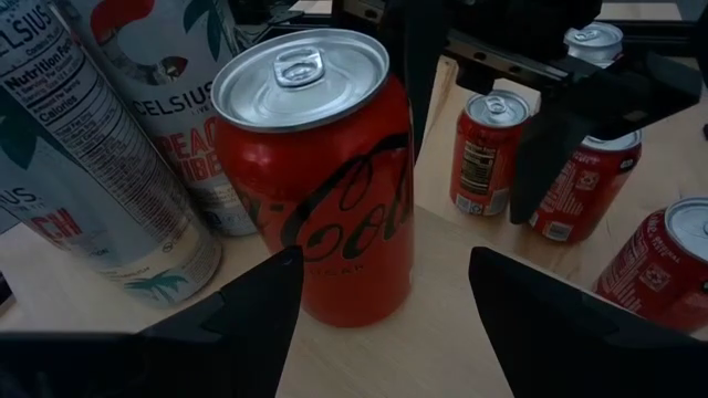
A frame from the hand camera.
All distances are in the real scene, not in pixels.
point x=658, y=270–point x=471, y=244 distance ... 12.8 centimeters
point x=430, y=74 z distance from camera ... 16.3 centimeters
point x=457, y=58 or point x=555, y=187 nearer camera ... Point x=457, y=58
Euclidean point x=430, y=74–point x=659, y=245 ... 18.5 centimeters
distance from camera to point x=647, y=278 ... 23.3 centimeters
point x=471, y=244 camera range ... 20.3 centimeters
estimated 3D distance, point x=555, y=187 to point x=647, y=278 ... 9.9 centimeters
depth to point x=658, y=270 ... 22.3 centimeters
